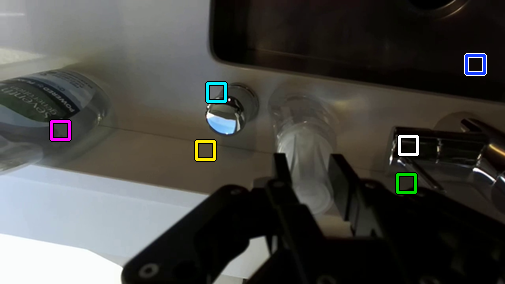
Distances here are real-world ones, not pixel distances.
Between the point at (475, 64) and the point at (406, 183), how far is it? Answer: 272 millimetres.
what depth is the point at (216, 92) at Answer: 328 millimetres.
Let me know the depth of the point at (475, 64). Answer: 449 millimetres.
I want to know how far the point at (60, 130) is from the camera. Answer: 265 millimetres.
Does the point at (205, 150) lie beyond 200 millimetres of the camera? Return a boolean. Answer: True
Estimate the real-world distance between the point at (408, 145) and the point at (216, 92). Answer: 201 millimetres.
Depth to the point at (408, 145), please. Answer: 250 millimetres.
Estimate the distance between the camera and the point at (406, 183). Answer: 323 millimetres.
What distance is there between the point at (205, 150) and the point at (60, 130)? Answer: 143 millimetres.
